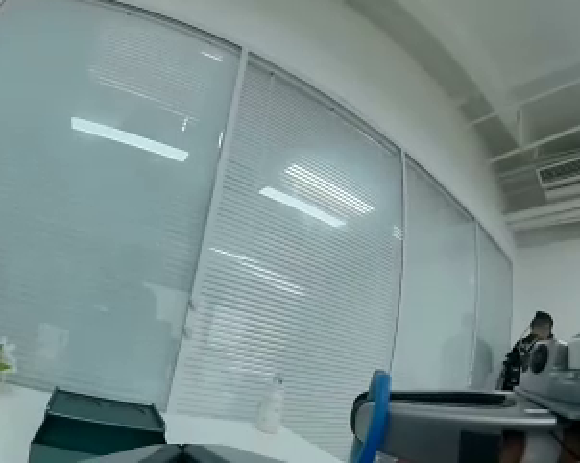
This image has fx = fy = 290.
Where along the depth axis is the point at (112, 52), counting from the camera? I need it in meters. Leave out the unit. 0.985
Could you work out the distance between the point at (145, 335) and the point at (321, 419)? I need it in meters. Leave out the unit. 0.859
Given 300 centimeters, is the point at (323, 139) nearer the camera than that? Yep
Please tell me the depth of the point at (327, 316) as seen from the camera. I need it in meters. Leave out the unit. 1.262
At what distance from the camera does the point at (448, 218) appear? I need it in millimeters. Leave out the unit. 2215
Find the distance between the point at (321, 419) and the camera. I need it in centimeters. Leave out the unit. 112.7
